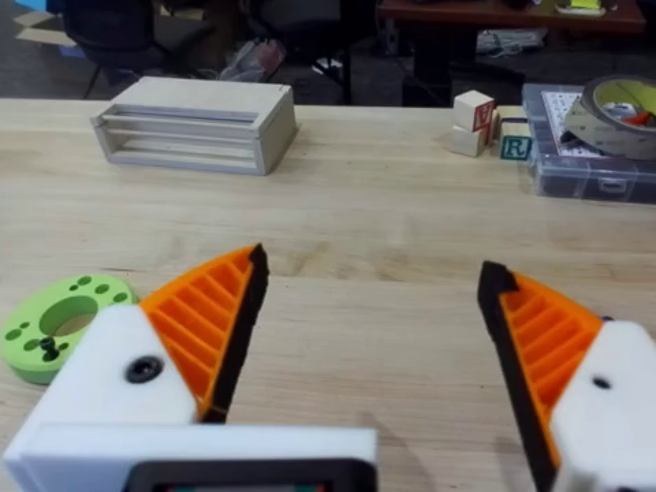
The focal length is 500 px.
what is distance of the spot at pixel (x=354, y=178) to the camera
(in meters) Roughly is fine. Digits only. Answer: 0.51
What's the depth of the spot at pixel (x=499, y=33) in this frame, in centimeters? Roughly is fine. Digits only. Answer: 297
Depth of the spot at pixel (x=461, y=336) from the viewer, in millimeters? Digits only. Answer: 350
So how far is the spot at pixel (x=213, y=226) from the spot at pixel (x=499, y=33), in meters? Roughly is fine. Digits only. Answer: 3.04
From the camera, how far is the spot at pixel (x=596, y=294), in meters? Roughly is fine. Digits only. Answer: 0.37
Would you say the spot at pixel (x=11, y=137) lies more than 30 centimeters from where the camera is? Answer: yes
